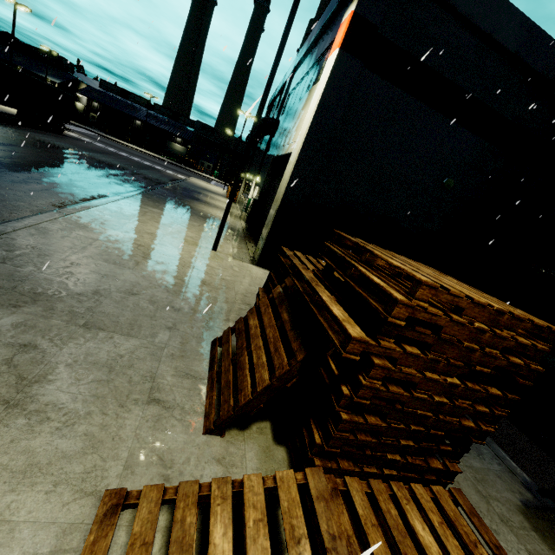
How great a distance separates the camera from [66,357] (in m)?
3.57

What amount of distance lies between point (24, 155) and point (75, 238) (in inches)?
461

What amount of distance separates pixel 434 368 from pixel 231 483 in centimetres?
222

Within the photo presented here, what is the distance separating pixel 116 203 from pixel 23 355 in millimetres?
9515

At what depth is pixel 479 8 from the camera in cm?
875

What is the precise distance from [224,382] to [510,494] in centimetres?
487

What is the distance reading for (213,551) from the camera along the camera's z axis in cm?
207

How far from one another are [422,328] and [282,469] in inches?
91.7

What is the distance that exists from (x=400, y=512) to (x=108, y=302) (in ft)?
17.4

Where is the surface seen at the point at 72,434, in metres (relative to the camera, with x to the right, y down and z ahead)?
(-2.04, 1.57, 2.76)

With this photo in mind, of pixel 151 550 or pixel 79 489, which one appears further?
pixel 79 489

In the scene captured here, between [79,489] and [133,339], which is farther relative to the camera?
[133,339]

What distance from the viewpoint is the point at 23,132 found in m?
20.6

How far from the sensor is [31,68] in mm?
51250

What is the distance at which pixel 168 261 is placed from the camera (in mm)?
7781

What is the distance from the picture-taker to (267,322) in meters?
4.20

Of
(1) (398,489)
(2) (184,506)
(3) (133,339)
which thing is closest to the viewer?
(2) (184,506)

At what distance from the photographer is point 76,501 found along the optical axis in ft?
7.57

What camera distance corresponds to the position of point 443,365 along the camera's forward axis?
2742 mm

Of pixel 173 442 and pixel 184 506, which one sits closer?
pixel 184 506

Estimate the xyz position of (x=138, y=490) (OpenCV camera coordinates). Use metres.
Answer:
(-1.22, 1.86, 2.43)

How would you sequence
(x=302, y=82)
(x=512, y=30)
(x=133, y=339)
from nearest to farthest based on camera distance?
(x=133, y=339)
(x=512, y=30)
(x=302, y=82)

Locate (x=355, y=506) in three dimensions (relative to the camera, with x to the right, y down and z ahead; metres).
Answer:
(0.74, 2.17, 2.64)
